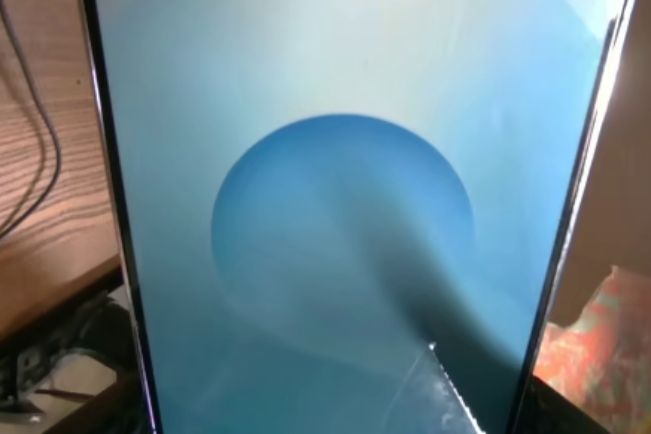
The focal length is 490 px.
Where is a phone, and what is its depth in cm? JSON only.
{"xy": [353, 99], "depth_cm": 6.3}
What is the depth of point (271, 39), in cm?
6.1
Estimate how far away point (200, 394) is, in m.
0.080
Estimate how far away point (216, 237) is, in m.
0.070
